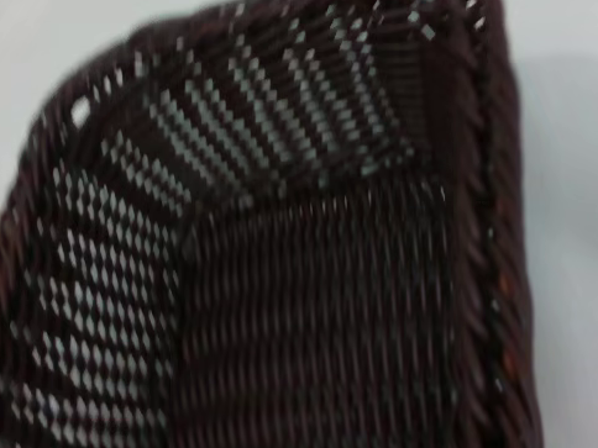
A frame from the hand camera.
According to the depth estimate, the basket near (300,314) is 0.305 metres from the camera.
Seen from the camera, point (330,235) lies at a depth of 0.316 metres.
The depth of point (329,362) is 0.291 metres.
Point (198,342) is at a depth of 0.318 metres.
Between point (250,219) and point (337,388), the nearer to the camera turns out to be point (337,388).
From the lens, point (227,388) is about 0.303 metres away.
